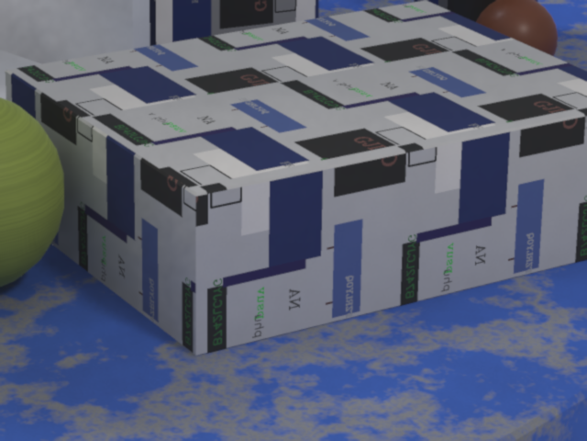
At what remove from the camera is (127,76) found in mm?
855

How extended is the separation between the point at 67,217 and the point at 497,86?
0.563ft

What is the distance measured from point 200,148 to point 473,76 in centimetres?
13.3

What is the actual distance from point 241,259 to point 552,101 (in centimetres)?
14.9

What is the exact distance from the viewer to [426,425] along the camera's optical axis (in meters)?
0.720

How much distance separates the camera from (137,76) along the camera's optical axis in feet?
2.805

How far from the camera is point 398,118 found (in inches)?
32.11

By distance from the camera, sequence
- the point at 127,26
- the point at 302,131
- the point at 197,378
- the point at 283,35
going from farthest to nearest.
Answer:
1. the point at 127,26
2. the point at 283,35
3. the point at 302,131
4. the point at 197,378

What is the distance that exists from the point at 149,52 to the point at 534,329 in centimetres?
20.1

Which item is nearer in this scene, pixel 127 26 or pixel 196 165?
pixel 196 165

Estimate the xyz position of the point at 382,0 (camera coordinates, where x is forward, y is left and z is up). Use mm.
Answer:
(1168, -47, 116)

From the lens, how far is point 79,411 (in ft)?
2.381

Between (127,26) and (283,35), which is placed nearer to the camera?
(283,35)

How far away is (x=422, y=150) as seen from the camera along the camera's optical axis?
787 millimetres

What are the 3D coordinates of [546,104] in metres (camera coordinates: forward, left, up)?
(0.832, -0.095, 0.044)

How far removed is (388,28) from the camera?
91.9 cm

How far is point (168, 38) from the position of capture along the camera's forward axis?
0.998m

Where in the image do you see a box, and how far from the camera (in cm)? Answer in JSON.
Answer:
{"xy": [314, 168], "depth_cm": 76.6}
